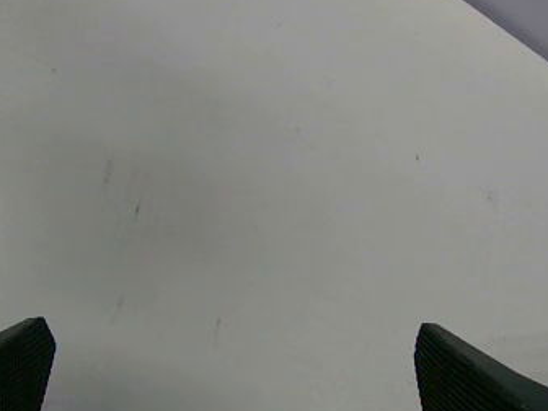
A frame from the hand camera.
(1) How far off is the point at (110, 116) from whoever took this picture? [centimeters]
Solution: About 37.6 centimeters.
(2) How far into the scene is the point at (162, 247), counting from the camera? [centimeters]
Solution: About 38.2 centimeters.
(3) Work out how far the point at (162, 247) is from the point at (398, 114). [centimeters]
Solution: About 21.3 centimeters.
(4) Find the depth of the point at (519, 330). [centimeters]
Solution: About 52.8 centimeters.
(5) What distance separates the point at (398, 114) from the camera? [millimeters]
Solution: About 487 millimeters.
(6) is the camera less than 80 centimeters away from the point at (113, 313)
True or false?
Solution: True.
